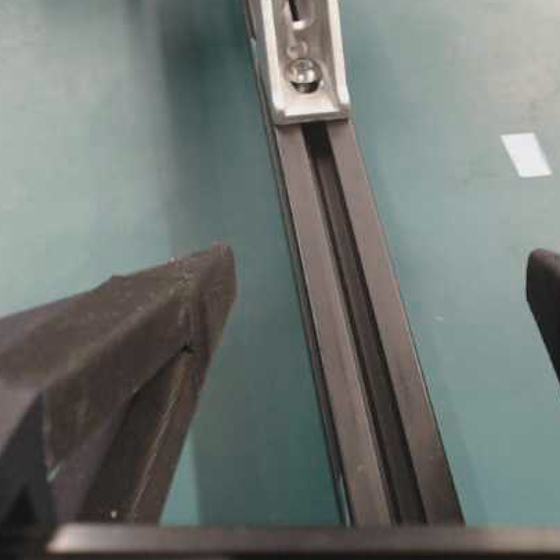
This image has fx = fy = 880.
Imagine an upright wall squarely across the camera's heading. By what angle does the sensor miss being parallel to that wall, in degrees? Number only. 54
